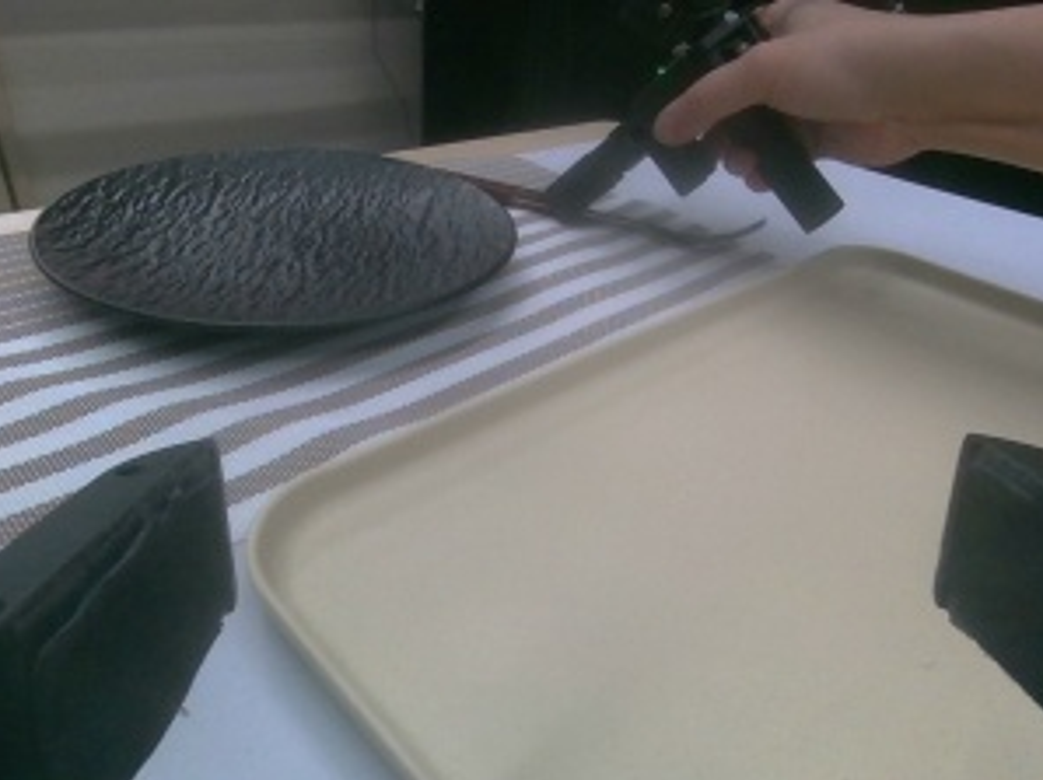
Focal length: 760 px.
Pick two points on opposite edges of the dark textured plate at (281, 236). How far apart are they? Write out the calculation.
Real size ≈ 20.3 cm
Edge pixels: (33, 239), (516, 239)
Apparent size = 516 - 33 = 483 px
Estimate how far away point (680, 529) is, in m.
0.23
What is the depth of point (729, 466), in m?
0.26
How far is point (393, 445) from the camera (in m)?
0.24
